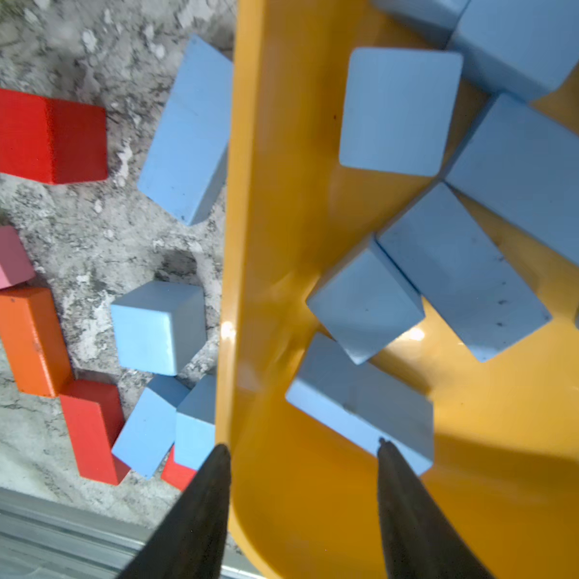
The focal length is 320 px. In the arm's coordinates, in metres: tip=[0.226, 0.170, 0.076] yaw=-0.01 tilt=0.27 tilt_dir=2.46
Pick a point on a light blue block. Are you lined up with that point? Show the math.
Light blue block: pixel (183, 177)
Where the gripper would land: (324, 398)
Error right in the picture ≈ -0.064 m
Error up in the picture ≈ 0.075 m
Picture right, in the arm's axes = (cos(yaw), sin(yaw)) = (cos(-0.01), sin(-0.01)) = (1.000, -0.010)
Picture up, in the arm's axes = (-sin(yaw), cos(yaw)) = (0.010, 1.000)
Move = error right · picture right + error up · picture up = -0.064 · (1.000, -0.010) + 0.075 · (0.010, 1.000) = (-0.063, 0.076) m
Target = tip + move = (0.226, 0.170) + (-0.063, 0.076) = (0.163, 0.246) m
Length of the move = √((-0.063)² + 0.076²) = 0.099 m
Lined up (within 0.02 m)? 0.099 ≥ 0.02, so no
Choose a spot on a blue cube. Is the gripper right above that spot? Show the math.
Blue cube: pixel (401, 89)
Where the gripper would land: (324, 398)
Error right in the picture ≈ 0.019 m
Error up in the picture ≈ 0.097 m
Picture right, in the arm's axes = (cos(yaw), sin(yaw)) = (cos(-0.01), sin(-0.01)) = (1.000, -0.010)
Picture up, in the arm's axes = (-sin(yaw), cos(yaw)) = (0.010, 1.000)
Move = error right · picture right + error up · picture up = 0.019 · (1.000, -0.010) + 0.097 · (0.010, 1.000) = (0.020, 0.097) m
Target = tip + move = (0.226, 0.170) + (0.020, 0.097) = (0.246, 0.267) m
Length of the move = √(0.020² + 0.097²) = 0.099 m
Lined up (within 0.02 m)? 0.099 ≥ 0.02, so no
